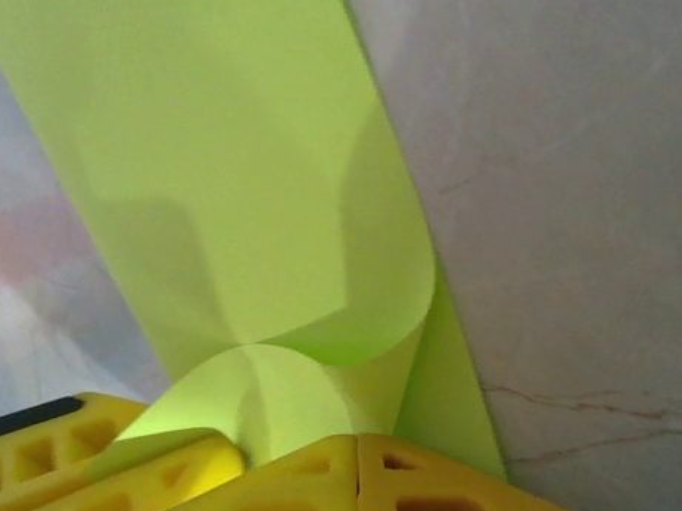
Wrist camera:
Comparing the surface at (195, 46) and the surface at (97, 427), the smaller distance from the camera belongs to the surface at (195, 46).
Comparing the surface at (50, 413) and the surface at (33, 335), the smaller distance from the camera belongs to the surface at (50, 413).
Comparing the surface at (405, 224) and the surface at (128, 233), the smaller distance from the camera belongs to the surface at (405, 224).
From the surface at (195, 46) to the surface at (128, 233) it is 0.05 m.
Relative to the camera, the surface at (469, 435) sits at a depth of 0.08 m.
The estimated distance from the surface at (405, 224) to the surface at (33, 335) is 0.20 m.
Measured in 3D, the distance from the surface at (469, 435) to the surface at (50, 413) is 0.10 m.
